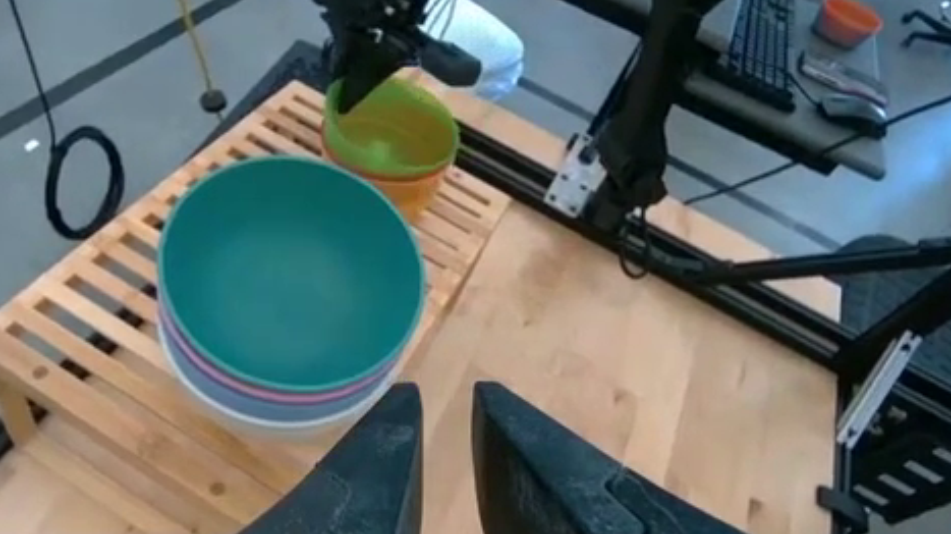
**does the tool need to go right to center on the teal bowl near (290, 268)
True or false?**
False.

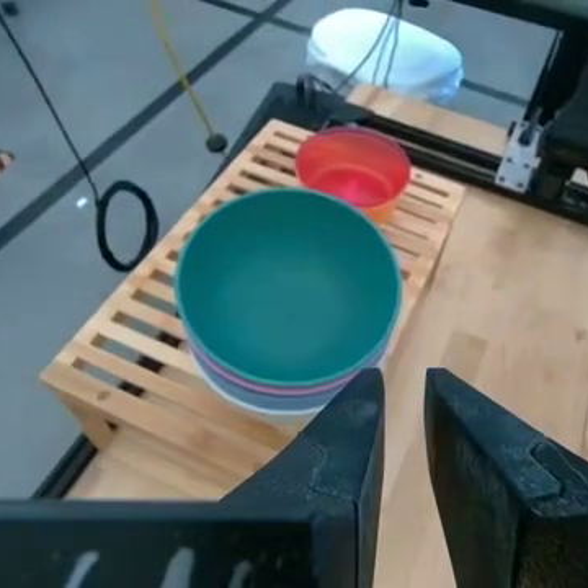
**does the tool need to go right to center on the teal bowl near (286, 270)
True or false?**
False.

